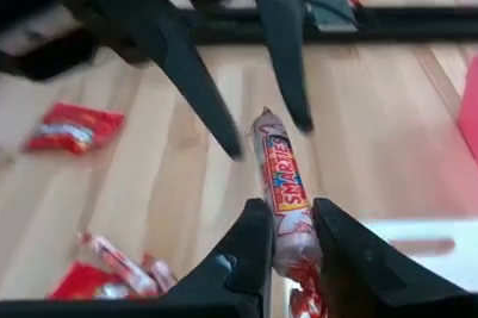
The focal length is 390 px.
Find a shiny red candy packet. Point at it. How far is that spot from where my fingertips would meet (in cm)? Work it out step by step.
Where the fingertips would meet: pixel (298, 220), depth ≈ 10.9 cm
Shiny red candy packet: pixel (76, 128), depth ≈ 37.4 cm
Forward = object depth - fingertip depth = 37.4 - 10.9 = 26.5 cm
Right of the fingertips ≈ -18.9 cm
Down from the fingertips ≈ -4.4 cm
Straight-line distance = √(forward² + right² + down²) = √(26.5² + (-18.9)² + (-4.4)²) = 32.8 cm
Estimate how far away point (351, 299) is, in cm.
6.9
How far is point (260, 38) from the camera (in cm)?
49.6
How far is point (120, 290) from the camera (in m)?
0.26
